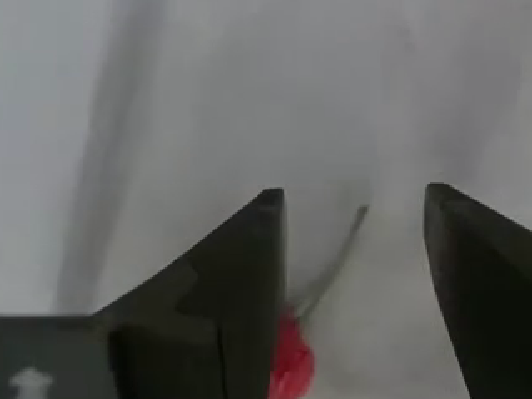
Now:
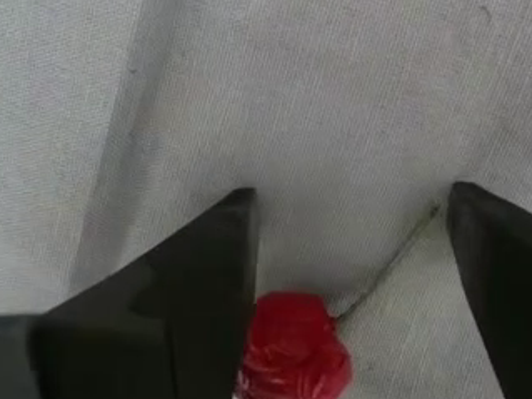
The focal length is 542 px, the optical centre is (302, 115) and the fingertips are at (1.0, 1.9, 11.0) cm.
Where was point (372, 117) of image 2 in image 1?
[324, 128]
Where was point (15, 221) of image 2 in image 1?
[5, 249]
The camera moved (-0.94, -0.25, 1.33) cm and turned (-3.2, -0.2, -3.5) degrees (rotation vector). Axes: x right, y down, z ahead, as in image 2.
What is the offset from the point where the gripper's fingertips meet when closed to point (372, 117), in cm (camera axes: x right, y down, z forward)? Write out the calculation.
Match in image 1: (324, 128)
Lens distortion: small
Corrected for the turn = (324, 128) rotated by (3.2, 0.2, 3.5) degrees = (326, 99)
Parallax in x = 326 - 372 = -46 px
Pixels from centre = 326 - 302 = 24 px
Depth = (focal length * move right - pixels from centre * move ahead) / parallax = (542 * (-0.94) - 24 * 1.33) / (-46) = (-509.48 - 31.92) / (-46) = -541.4 / (-46) = 11.8 cm
Right of the camera = (x - centre x) * depth / focal length = (372 - 302) * 11.8 / 542 = 1.5 cm
Down from the camera = (y - centre y) * depth / focal length = (117 - 115) * 11.8 / 542 = 0.0 cm
From the fingertips = (right, down, depth) - fingertips = (1.5, 0.0, 11.8) - (1.0, 1.9, 11.0) = (0.5, -1.9, 0.8) cm
Is that point where the fingertips would close? maybe
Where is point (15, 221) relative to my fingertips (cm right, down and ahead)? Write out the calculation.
Match in image 1: (5, 249)
Lens distortion: small
Corrected for the turn = (5, 249) rotated by (3.2, 0.2, 3.5) degrees = (4, 199)
Parallax in y = 199 - 221 = -22 px
Pixels from centre = 199 - 115 = 84 px
Depth = (focal length * move down - pixels from centre * move ahead) / parallax = (542 * (-0.25) - 84 * 1.33) / (-22) = (-135.5 - 111.72) / (-22) = -247.22 / (-22) = 11.2 cm
Right of the camera = (x - centre x) * depth / focal length = (15 - 302) * 11.2 / 542 = -5.9 cm
Down from the camera = (y - centre y) * depth / focal length = (221 - 115) * 11.2 / 542 = 2.2 cm
From the fingertips = (right, down, depth) - fingertips = (-5.9, 2.2, 11.2) - (1.0, 1.9, 11.0) = (-6.9, 0.3, 0.2) cm
Is that point where the fingertips would close? no
